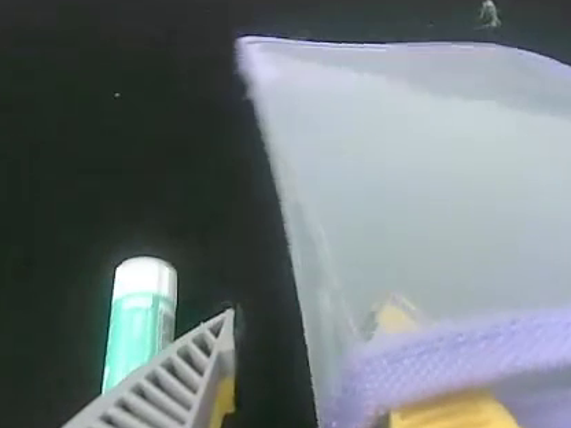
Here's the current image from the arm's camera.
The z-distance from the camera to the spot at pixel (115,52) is 13.0in.
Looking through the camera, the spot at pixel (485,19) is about 13.4in away.
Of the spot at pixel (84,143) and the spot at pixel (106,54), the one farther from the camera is the spot at pixel (106,54).
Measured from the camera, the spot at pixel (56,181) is 10.7in away.
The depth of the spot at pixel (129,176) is 10.7in.
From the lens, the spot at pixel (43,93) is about 12.2in away.
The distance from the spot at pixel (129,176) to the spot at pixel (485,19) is 8.2in.
